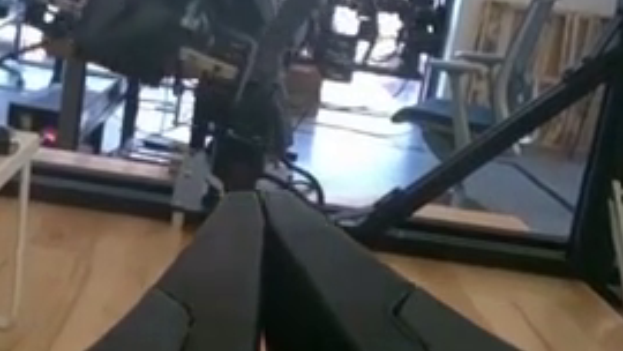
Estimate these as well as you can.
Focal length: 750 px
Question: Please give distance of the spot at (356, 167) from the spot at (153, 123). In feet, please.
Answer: About 3.4 feet

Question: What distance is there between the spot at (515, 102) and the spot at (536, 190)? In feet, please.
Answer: About 3.3 feet

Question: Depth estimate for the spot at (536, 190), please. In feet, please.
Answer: About 13.5 feet

